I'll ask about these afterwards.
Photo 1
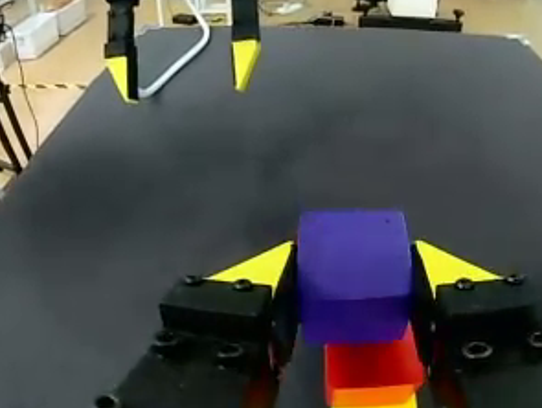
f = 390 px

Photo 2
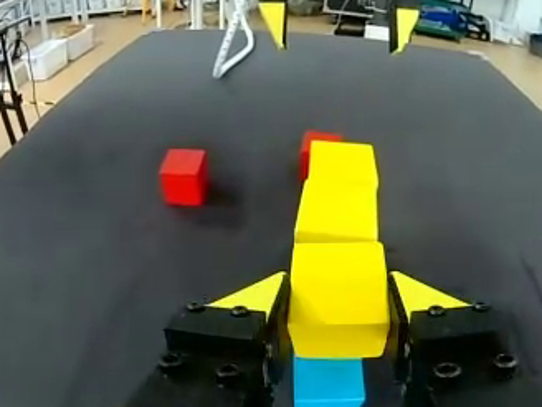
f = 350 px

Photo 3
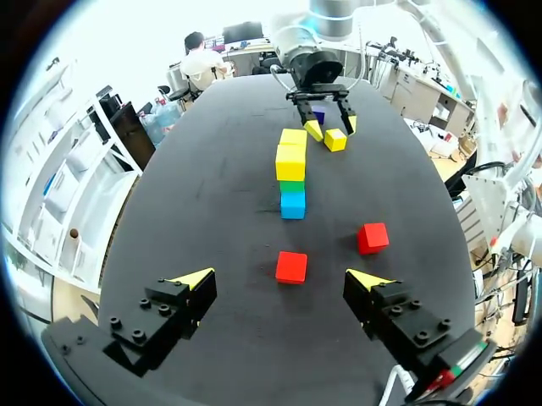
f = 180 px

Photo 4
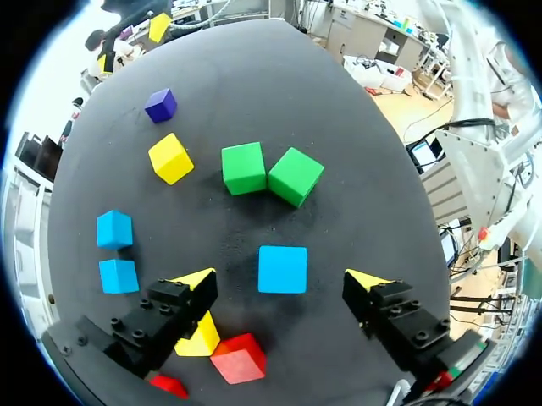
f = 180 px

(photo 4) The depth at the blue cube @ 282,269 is 0.106 meters.
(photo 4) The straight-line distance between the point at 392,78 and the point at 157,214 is 2.088 meters.
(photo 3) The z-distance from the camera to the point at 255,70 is 1.755 meters.
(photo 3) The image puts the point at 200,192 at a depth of 0.276 meters.
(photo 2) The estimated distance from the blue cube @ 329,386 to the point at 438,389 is 0.090 meters.
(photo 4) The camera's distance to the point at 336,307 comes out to 0.127 meters.
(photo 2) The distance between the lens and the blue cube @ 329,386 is 0.134 meters.
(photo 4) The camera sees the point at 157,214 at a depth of 0.143 meters.
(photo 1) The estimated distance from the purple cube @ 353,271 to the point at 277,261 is 0.019 meters.
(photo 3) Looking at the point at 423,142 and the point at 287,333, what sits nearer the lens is the point at 287,333.
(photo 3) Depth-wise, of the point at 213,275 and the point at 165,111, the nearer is the point at 213,275.
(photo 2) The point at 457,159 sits 0.301 meters from the camera.
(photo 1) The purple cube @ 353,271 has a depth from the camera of 0.096 meters.
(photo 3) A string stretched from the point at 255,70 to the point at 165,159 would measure 2.155 meters.
